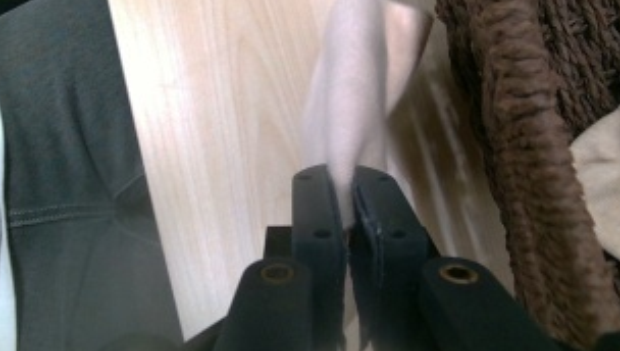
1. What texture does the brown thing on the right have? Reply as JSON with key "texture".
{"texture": "woven"}
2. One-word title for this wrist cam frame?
Grasping
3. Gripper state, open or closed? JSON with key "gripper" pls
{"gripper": "closed"}
4. Estimate depth: the point at (512, 78).
about 9.2 cm
5. Who's closer to the camera, the cloth at pixel (357, 84) or the point at (417, 164)?
the cloth at pixel (357, 84)
